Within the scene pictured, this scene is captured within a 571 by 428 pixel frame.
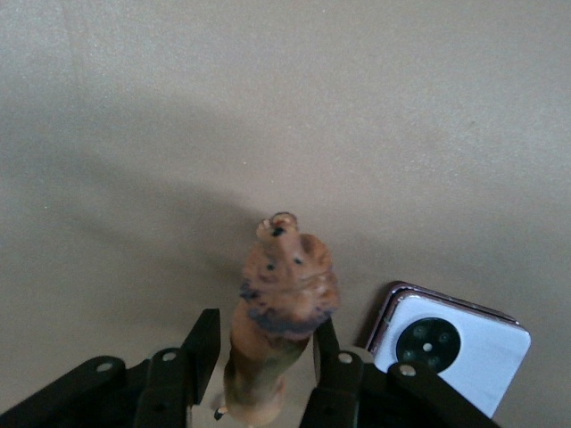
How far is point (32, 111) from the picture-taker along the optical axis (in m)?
0.150

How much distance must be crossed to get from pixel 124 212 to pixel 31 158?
0.046 metres

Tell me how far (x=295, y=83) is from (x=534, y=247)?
14.0cm

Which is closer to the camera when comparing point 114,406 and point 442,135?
point 114,406

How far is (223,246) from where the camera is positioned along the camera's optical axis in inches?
6.47

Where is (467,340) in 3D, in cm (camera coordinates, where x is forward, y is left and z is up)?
(15.6, -8.1, -5.6)

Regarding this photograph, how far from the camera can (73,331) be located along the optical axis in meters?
0.172

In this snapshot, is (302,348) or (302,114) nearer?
(302,348)

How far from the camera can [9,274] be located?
6.50 inches

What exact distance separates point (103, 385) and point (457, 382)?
148mm

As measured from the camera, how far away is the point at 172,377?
108 millimetres

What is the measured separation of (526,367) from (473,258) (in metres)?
0.072

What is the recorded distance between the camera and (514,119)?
0.507 feet

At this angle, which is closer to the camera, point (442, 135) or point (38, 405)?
point (38, 405)

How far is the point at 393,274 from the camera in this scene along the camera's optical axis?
0.169 meters

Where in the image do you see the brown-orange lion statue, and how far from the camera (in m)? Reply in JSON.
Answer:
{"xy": [277, 295], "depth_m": 0.096}

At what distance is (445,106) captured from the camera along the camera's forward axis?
0.153m

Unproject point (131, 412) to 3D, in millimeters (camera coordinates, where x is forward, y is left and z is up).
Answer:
(105, 48, -60)
